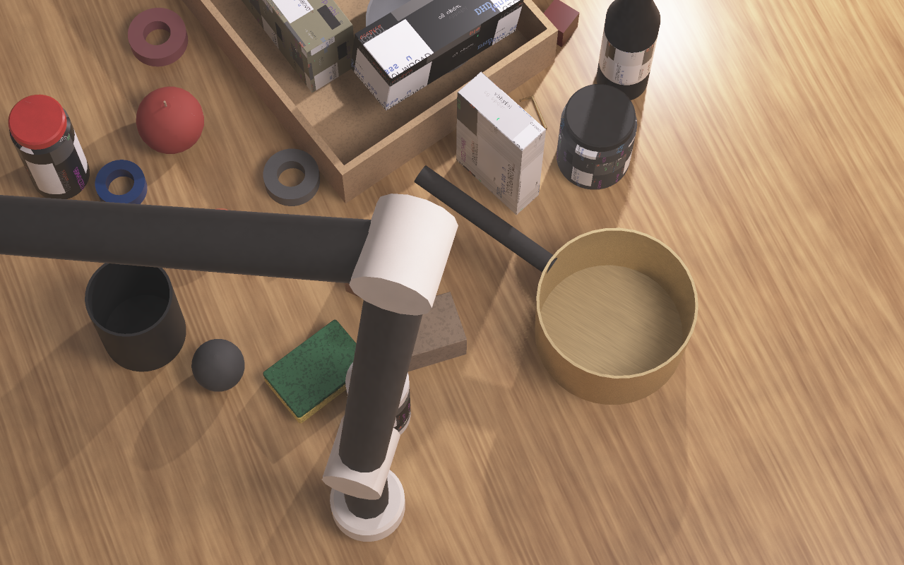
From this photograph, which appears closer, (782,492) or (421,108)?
(782,492)

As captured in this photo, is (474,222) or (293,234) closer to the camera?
(293,234)

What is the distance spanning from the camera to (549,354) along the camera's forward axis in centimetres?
197.5

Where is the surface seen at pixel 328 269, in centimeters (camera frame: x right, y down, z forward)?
(-8.6, -0.9, 129.8)

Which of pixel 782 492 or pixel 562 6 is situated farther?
pixel 562 6

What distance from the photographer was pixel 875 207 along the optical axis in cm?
210.3

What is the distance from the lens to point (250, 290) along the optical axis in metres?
2.063

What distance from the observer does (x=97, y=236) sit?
1.376 m

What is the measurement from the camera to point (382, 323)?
4.483 feet

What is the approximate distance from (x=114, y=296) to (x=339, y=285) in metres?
0.246

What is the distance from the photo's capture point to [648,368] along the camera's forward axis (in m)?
2.027

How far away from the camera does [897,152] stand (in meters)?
2.129

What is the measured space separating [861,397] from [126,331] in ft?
2.637

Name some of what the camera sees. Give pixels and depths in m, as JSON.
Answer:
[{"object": "jar", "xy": [596, 136], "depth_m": 2.013}, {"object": "hex key", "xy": [537, 109], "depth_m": 2.145}]

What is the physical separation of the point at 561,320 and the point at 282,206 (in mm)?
340

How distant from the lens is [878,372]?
2.030 meters

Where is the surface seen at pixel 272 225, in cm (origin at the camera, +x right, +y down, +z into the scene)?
(-12.6, -4.0, 131.7)

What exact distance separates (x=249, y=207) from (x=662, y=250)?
0.468 metres
